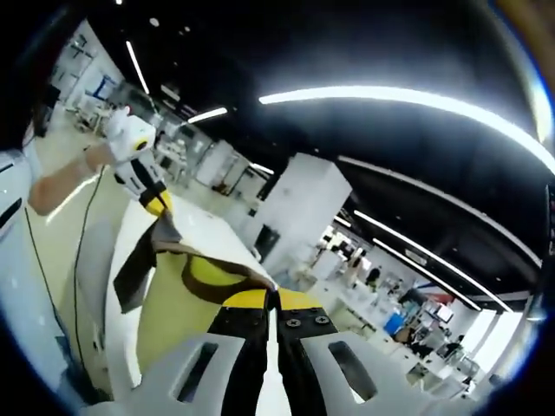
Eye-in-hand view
- Is it the case that the point at (356, 322) lies farther from the camera than the point at (181, 158)?
- No
- Work out how far the point at (267, 200) is from the point at (343, 106). [m]
- 2.43 m
- Can you tell how far the point at (421, 185) is from the camera? [m]
- 2.00 m
- Please tell me the depth of the point at (375, 204) as seen from the camera. [m]
- 4.04 m
- how far apart the point at (421, 185) and the point at (375, 204)
[m]
- 2.09 m
- How far away does the point at (267, 200) sit from the point where this was shot? [m]
- 3.88 m
